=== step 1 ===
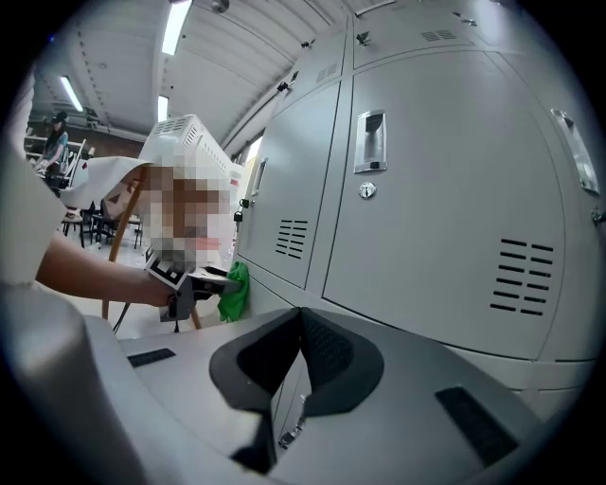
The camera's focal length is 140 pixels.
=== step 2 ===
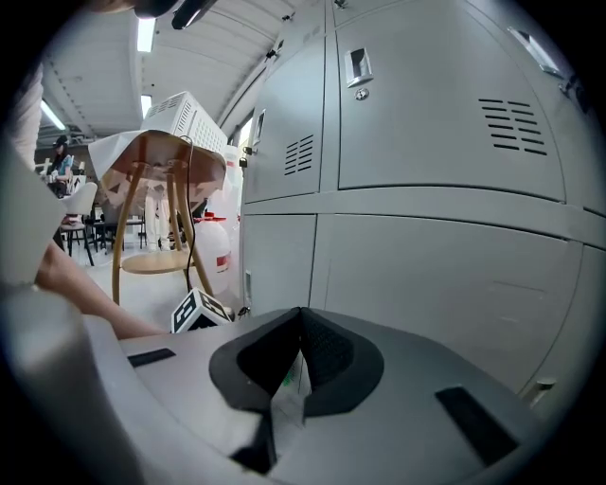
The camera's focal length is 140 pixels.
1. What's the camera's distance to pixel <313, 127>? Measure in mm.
approx. 202 millimetres
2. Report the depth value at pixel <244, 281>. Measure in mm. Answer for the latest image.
approx. 404 millimetres
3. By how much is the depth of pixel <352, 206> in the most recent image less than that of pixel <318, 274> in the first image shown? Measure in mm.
25 millimetres
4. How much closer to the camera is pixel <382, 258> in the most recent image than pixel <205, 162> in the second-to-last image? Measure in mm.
411 millimetres
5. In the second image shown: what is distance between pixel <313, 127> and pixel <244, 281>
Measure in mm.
approx. 420 millimetres
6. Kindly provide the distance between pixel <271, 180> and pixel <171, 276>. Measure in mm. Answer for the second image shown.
approx. 1042 millimetres
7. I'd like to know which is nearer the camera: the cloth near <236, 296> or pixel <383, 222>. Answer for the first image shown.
pixel <383, 222>
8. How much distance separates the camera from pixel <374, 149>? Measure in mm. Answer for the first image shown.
approx. 155 millimetres
